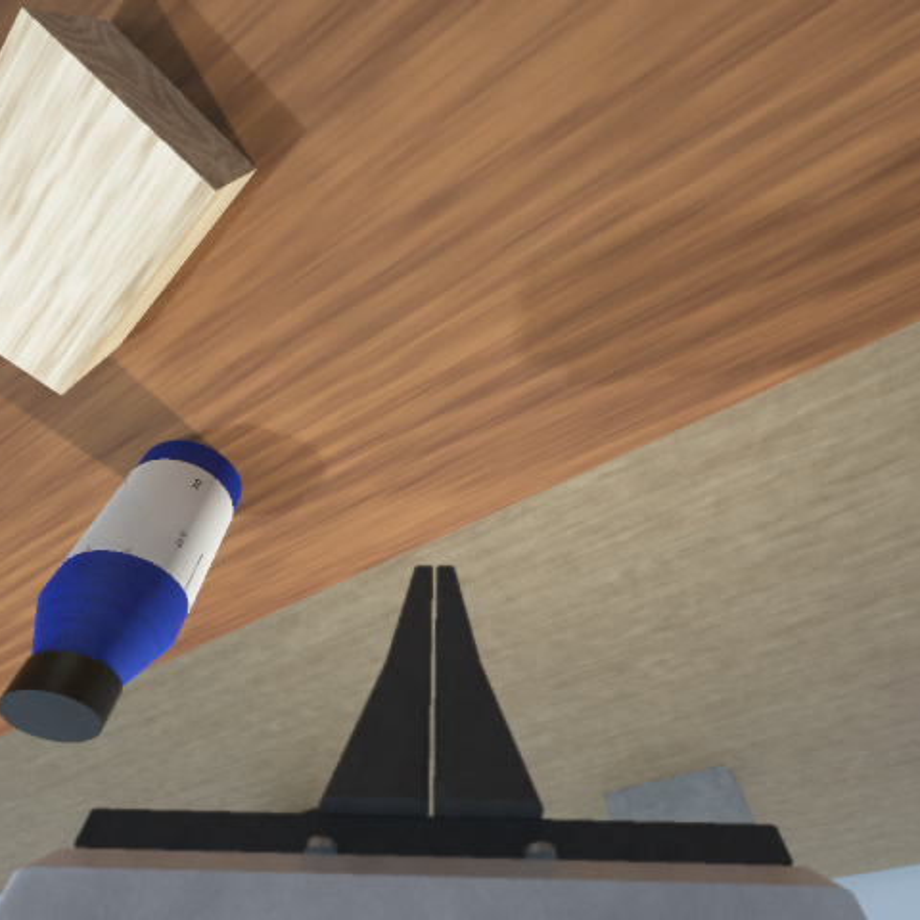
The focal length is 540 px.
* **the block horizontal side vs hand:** Left.
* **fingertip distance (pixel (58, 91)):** 6.2 in.
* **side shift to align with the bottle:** Left 4.1 in.
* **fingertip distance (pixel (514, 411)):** 4.2 in.
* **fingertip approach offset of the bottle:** 0.8 in.
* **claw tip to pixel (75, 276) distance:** 5.5 in.
